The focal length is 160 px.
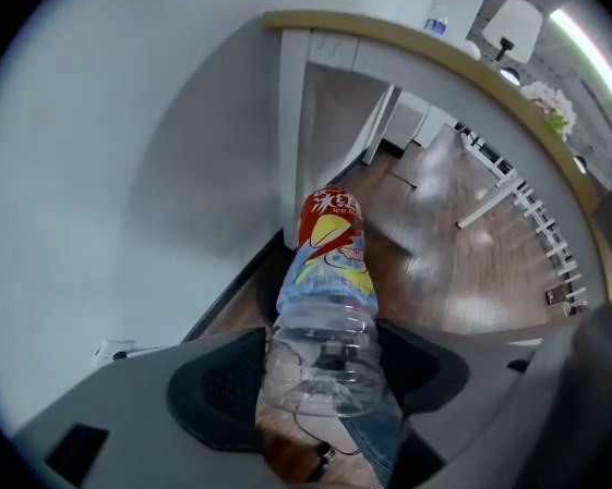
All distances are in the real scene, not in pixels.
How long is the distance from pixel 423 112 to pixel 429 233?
3.463 feet

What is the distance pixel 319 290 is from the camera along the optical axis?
74mm

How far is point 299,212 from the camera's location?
53.8cm

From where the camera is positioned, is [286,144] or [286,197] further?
[286,197]

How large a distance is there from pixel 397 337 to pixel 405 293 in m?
0.801

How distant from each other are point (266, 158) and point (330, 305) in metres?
0.383

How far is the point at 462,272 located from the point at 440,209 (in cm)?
51.6

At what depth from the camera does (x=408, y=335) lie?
59mm

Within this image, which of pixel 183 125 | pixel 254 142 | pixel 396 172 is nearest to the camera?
pixel 183 125

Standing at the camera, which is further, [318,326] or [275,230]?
[275,230]

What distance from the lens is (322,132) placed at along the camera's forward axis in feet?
1.620

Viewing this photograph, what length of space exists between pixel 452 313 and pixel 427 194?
0.906m

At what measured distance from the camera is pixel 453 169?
1411 millimetres

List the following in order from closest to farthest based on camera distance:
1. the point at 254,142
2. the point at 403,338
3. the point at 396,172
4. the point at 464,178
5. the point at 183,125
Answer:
1. the point at 403,338
2. the point at 183,125
3. the point at 254,142
4. the point at 396,172
5. the point at 464,178

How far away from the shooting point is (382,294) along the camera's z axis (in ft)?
2.281

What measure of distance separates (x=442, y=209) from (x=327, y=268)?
143.7 centimetres

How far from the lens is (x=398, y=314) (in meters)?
0.656

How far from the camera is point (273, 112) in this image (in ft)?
0.906

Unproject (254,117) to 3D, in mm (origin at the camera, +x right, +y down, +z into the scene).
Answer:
(-97, -232, 253)

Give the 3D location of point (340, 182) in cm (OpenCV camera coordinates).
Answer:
(22.1, -40.2, 100.5)

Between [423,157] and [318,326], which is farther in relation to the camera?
[423,157]

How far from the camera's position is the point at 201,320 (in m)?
0.513

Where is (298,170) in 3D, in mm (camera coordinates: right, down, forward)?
(-19, -171, 362)
